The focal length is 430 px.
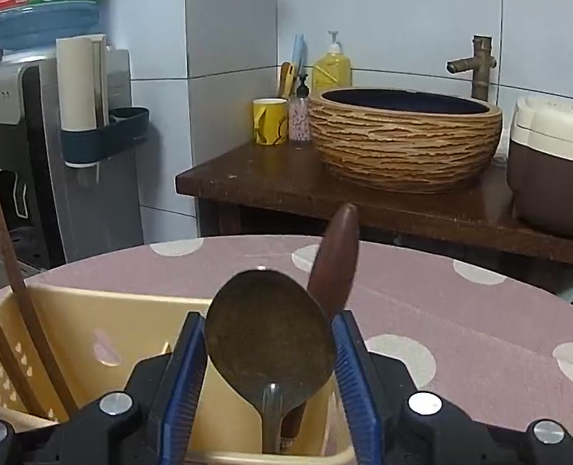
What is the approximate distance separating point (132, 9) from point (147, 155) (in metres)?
0.33

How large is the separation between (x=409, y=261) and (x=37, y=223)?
2.223ft

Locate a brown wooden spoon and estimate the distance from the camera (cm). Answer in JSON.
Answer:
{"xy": [335, 252], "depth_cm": 14.4}

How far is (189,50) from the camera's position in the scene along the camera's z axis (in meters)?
0.78

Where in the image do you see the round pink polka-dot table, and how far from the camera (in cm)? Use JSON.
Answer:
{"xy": [514, 322], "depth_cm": 38.4}

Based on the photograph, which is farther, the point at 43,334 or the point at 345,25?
the point at 345,25

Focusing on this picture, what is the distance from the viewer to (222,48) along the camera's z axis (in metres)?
0.87

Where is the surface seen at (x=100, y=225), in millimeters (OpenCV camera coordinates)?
(-404, -14, 865)

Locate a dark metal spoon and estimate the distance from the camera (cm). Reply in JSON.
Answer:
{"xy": [271, 335], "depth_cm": 12.3}

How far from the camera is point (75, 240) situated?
80.7 cm

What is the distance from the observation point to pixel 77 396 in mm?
181

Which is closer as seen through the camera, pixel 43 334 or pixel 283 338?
pixel 283 338

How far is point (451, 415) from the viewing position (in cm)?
7.5

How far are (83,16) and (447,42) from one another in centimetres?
83.8

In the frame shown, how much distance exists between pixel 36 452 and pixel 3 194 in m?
0.93

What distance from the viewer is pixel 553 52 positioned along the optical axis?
816 millimetres

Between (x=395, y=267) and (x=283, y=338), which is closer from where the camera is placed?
(x=283, y=338)

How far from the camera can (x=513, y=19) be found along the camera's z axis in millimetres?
827

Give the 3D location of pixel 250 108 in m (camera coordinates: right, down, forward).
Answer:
(-0.089, -0.308, 1.030)

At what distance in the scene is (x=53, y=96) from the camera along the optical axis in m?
0.66
